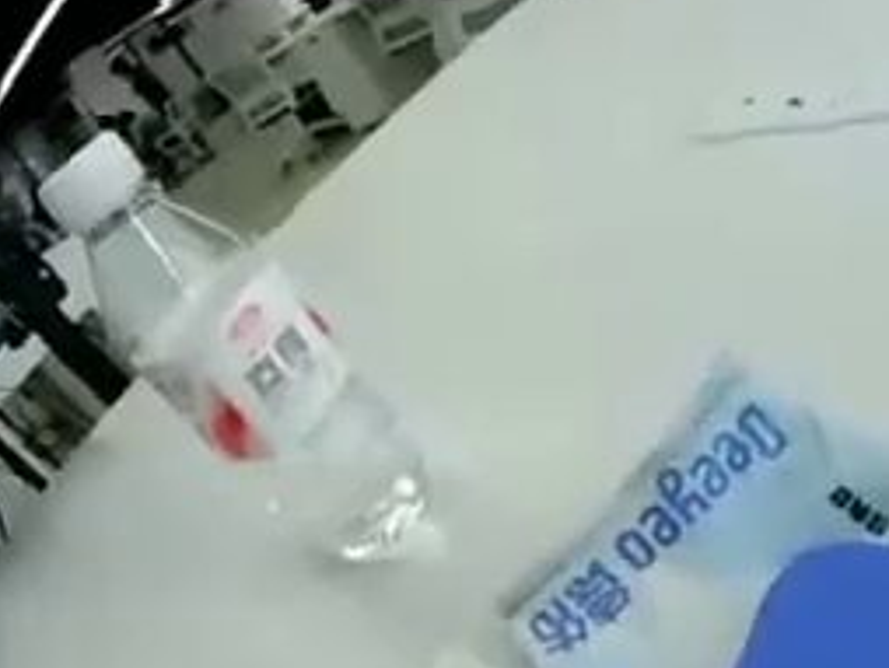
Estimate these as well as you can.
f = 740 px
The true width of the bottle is 5 cm.
